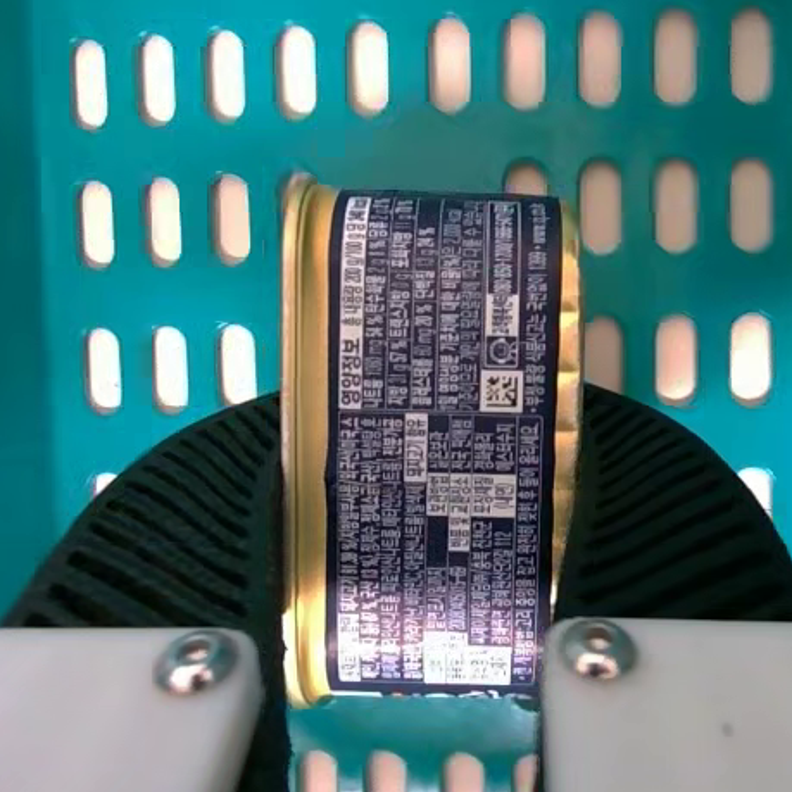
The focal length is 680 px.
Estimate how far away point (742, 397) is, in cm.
16.6
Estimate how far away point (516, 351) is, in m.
0.107
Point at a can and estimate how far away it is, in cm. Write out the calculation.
Location: (432, 387)
Opposite edges: (431, 194), (431, 692)
Apparent size = 692 - 194 = 498 px
Real size ≈ 8.1 cm
Distance from the camera = focal length * real size / apparent size = 680 * 8.1 / 498 = 11.1 cm
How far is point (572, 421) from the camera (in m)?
0.108
